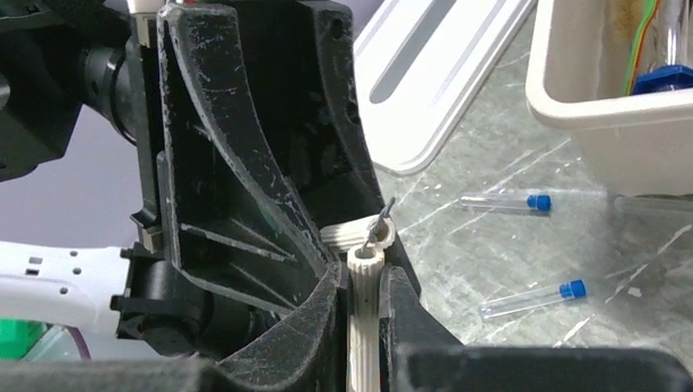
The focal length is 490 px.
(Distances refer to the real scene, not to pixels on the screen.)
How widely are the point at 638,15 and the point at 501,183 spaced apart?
179 millimetres

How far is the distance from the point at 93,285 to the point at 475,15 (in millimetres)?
465

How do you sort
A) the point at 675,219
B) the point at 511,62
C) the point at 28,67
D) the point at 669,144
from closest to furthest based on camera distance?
the point at 28,67
the point at 669,144
the point at 675,219
the point at 511,62

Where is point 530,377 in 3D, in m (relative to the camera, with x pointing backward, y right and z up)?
(-0.032, 0.013, -0.012)

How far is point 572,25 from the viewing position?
0.34 meters

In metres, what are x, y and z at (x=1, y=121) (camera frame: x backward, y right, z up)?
(-0.230, -0.151, 0.033)

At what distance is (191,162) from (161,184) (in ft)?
0.06

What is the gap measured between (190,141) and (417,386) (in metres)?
0.15

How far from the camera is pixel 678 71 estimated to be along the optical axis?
1.049 ft

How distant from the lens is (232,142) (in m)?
0.16

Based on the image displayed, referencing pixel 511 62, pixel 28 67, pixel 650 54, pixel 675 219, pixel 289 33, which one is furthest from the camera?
pixel 511 62

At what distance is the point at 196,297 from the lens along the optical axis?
440mm

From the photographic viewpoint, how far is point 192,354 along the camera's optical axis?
44.9 cm

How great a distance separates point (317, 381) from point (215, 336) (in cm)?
41.7

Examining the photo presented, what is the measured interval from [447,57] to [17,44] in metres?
0.42

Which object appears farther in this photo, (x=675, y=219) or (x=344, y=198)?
(x=675, y=219)

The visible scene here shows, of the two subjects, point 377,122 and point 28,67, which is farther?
point 377,122

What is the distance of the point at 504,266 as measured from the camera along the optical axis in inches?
15.80

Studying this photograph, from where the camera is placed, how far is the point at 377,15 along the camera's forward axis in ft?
2.16

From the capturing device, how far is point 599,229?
36.8 centimetres

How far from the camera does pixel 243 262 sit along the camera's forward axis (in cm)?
19.1

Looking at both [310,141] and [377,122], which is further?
[377,122]

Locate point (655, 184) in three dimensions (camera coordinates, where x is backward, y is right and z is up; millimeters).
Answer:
(-329, 219, 8)
